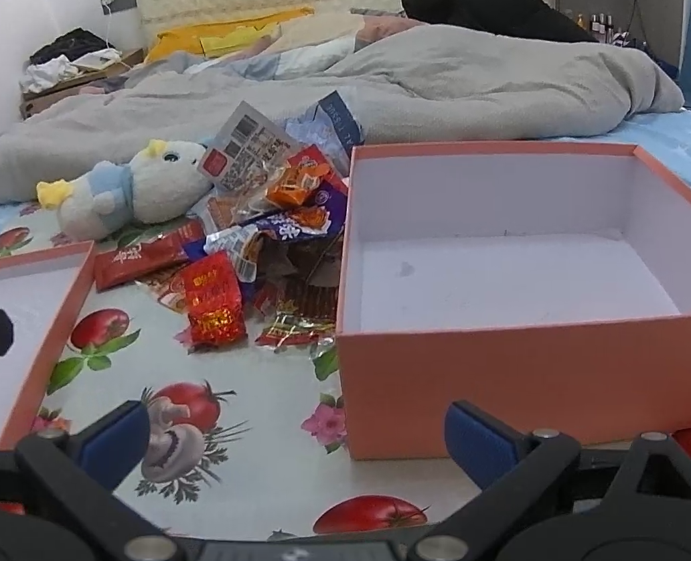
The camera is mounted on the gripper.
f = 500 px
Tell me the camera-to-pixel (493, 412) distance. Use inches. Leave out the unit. 11.7
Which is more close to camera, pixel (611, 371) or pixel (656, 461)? pixel (656, 461)
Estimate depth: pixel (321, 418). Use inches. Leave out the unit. 14.6
